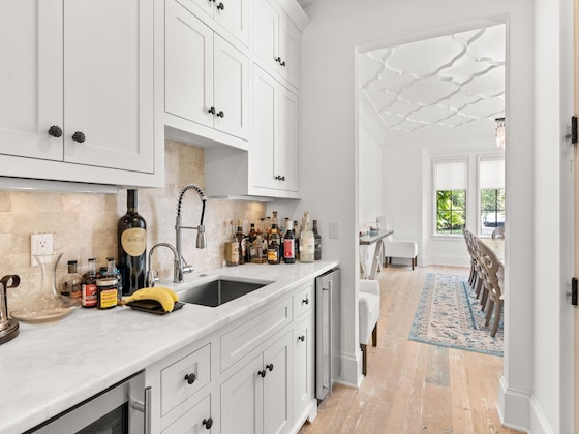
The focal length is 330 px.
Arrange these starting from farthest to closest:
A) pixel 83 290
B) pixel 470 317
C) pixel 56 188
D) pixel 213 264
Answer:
pixel 470 317 → pixel 213 264 → pixel 83 290 → pixel 56 188

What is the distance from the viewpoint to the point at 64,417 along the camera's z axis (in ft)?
2.34

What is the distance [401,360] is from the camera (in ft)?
9.30

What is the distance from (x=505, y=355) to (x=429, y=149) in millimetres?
6154

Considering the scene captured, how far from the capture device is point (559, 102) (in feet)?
4.81

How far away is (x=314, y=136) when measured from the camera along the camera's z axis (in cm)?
252

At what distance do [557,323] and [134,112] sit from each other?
204 cm

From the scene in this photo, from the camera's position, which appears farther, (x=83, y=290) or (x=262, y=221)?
(x=262, y=221)

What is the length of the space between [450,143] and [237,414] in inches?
292

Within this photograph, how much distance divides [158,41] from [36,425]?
4.34ft

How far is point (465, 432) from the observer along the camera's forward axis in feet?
6.30

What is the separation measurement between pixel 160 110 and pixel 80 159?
16.7 inches

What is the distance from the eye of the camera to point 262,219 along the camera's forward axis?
2555 mm

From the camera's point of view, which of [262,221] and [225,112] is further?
[262,221]

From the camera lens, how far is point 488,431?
1933 mm

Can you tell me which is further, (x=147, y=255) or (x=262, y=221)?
(x=262, y=221)

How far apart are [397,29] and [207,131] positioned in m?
1.62

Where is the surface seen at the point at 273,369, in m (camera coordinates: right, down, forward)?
(-0.08, 0.73, 1.57)

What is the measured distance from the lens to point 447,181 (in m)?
7.48

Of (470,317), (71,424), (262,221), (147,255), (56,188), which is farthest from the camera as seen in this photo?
(470,317)

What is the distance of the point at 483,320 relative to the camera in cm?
379

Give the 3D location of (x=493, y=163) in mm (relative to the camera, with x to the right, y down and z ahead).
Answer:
(4391, -1146, 7016)

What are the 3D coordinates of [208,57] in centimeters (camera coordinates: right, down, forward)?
(-40, -79, 161)
